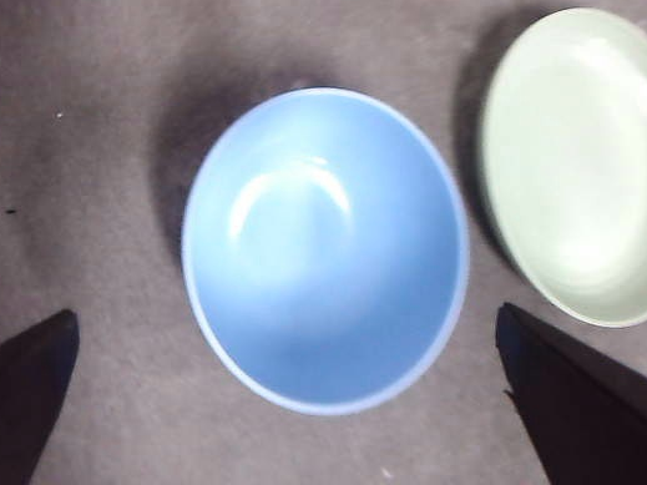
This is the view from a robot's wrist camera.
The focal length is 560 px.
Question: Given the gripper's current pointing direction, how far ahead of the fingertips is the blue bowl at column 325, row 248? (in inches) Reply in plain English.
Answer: 6.2 in.

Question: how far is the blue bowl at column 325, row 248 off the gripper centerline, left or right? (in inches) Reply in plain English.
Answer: My estimate is 0.7 in to the right.

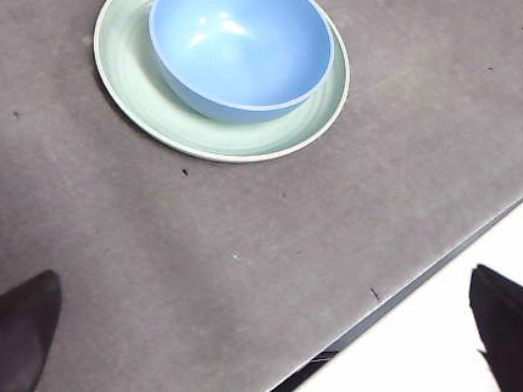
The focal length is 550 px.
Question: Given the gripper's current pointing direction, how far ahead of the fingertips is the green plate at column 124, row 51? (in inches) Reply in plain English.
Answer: 12.8 in.

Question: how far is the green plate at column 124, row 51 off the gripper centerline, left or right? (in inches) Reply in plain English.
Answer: My estimate is 4.4 in to the left.

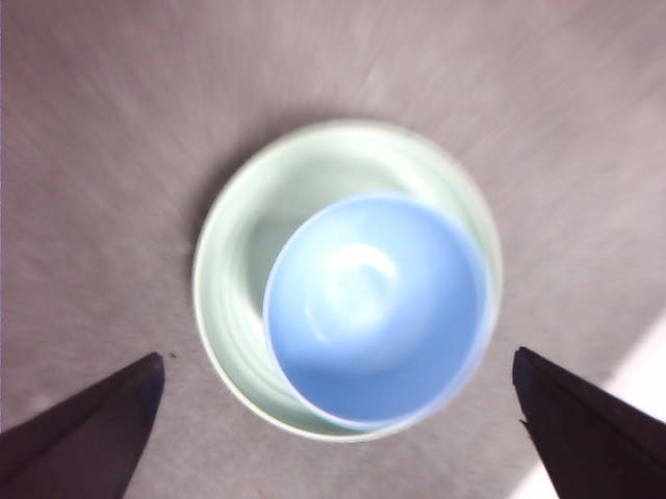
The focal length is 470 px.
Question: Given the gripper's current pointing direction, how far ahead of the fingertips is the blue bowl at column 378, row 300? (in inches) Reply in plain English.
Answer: 7.5 in.

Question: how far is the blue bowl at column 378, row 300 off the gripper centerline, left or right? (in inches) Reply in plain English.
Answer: My estimate is 1.0 in to the right.

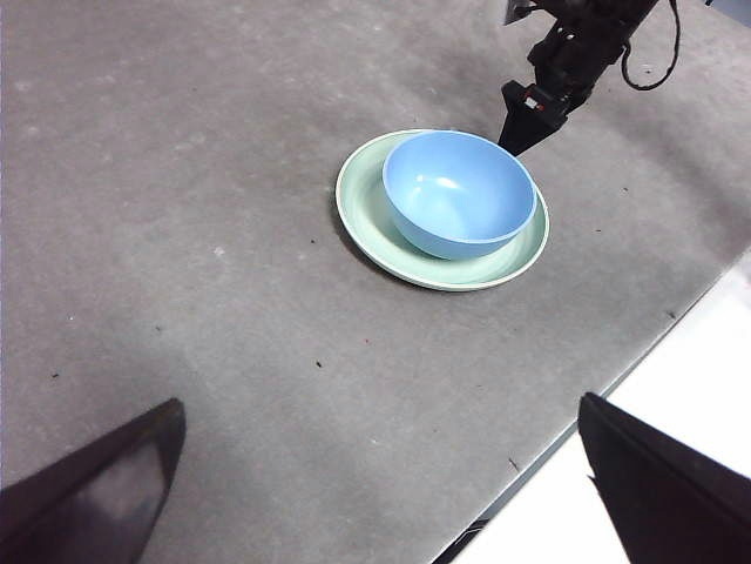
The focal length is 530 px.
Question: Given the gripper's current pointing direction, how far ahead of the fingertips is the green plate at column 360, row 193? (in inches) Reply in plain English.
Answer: 15.5 in.

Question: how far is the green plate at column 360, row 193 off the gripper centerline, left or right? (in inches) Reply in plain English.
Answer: My estimate is 0.9 in to the left.

